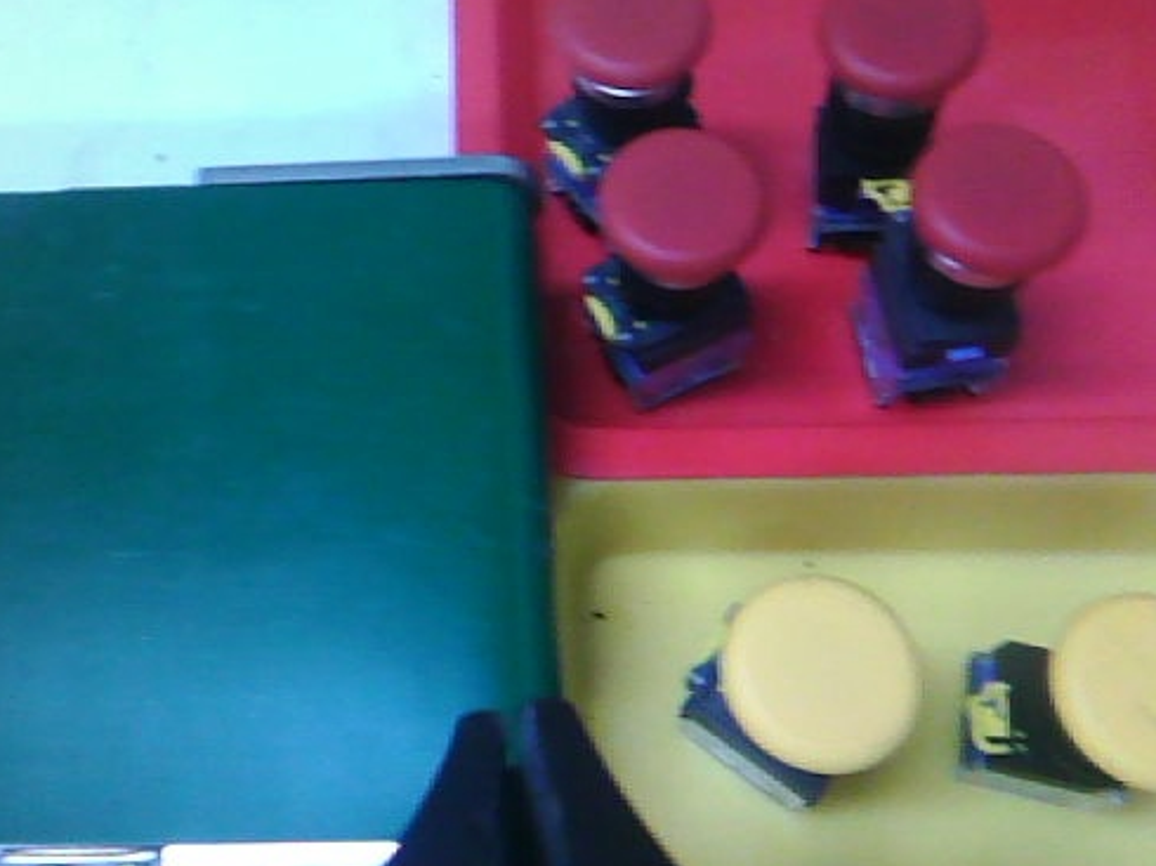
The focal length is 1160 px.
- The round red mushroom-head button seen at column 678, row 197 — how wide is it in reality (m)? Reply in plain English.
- Measured across, the round red mushroom-head button seen at column 678, row 197 comes to 0.037 meters.
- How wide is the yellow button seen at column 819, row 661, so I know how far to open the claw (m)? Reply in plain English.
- The real-world width of the yellow button seen at column 819, row 661 is close to 0.038 meters.
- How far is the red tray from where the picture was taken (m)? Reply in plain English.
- The red tray lies at roughly 0.362 meters from the camera.
